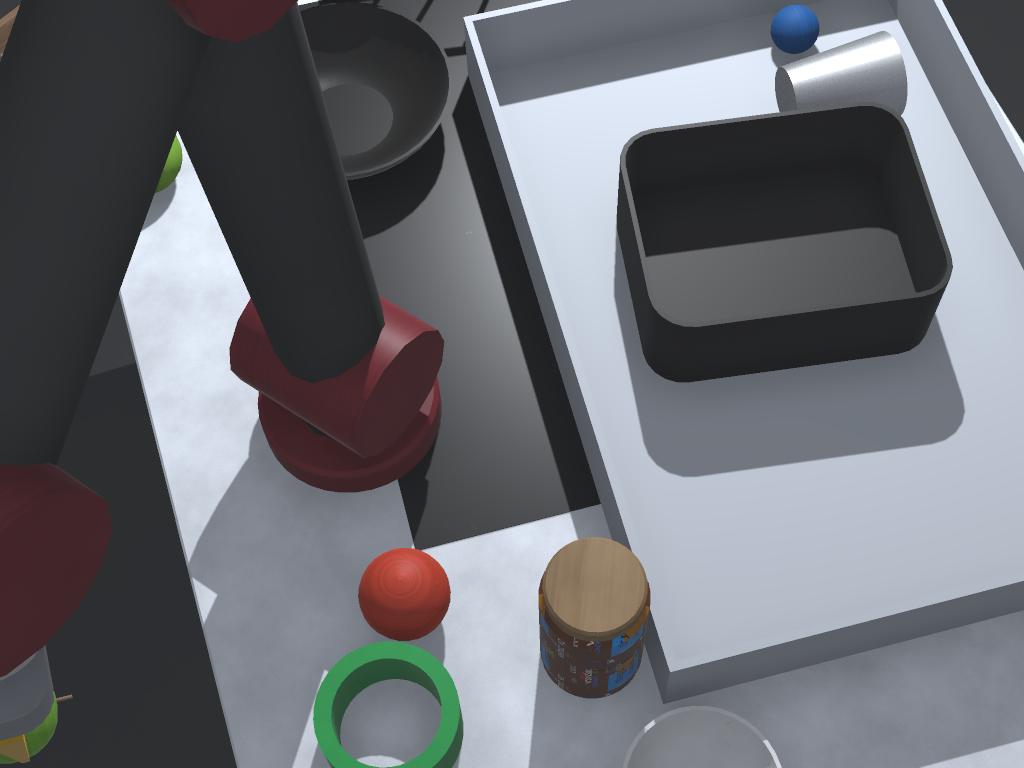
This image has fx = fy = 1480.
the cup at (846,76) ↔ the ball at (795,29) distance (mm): 89
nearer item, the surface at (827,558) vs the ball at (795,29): surface at (827,558)
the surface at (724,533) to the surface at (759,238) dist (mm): 269
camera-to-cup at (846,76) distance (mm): 1239
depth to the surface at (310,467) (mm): 1120
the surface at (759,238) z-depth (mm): 1240
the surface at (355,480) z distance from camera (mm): 1123
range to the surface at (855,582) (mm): 1096
